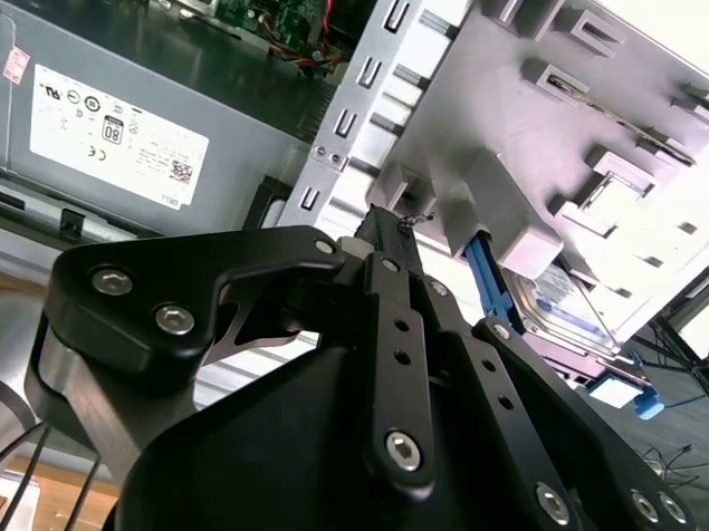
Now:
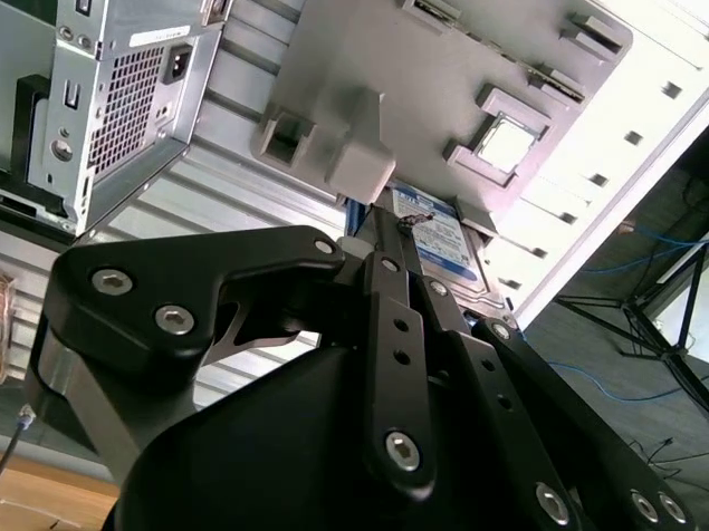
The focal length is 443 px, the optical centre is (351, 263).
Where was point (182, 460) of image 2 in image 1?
on the gripper
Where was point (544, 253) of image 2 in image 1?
[628, 294]
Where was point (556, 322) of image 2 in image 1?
hidden
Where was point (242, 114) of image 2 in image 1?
[363, 170]
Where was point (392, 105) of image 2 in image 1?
[507, 164]
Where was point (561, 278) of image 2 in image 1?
[643, 315]
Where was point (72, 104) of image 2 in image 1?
[305, 205]
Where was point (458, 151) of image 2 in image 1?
[566, 206]
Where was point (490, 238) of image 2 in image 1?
[593, 286]
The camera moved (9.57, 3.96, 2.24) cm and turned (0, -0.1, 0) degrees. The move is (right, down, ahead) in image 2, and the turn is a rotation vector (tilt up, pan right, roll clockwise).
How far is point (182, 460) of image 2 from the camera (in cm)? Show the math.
Match in image 1: it moves with the camera, so can't triangulate
Depth: about 5.7 cm
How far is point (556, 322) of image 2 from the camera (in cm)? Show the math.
Match in image 1: hidden, so can't triangulate
Depth: about 147.0 cm
